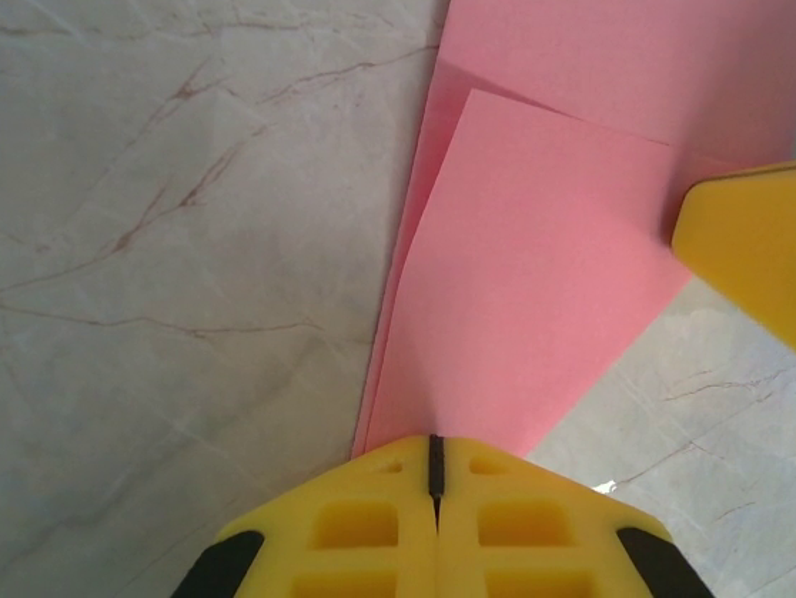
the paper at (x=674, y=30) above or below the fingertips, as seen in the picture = above
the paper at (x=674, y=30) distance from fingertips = 8.7 cm
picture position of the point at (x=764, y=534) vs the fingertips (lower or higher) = lower
